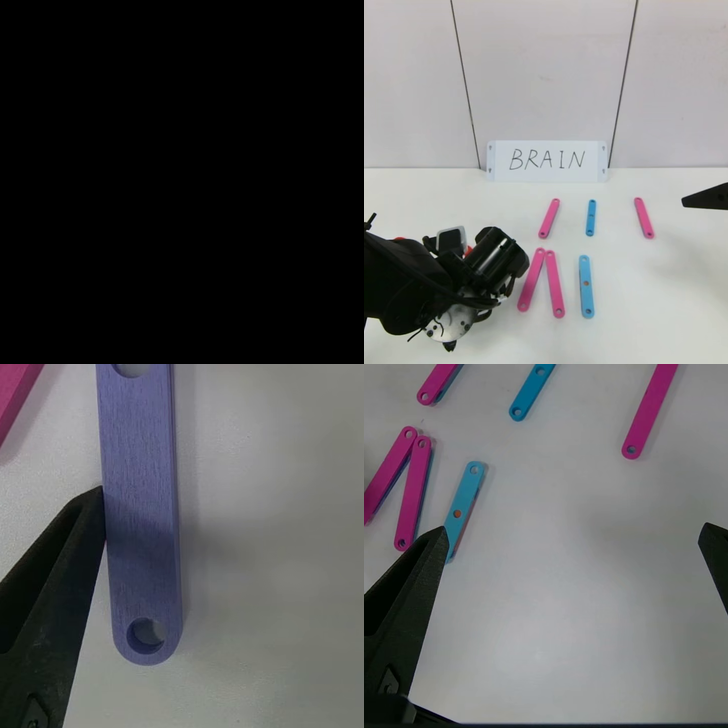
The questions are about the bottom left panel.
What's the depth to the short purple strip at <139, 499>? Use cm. 12.3 centimeters, roughly.
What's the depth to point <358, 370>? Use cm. 11.4 centimeters, roughly.
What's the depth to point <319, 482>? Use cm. 12.0 centimeters, roughly.
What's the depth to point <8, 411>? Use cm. 12.5 centimeters, roughly.
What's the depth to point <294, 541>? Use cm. 12.3 centimeters, roughly.
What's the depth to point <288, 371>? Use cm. 11.7 centimeters, roughly.
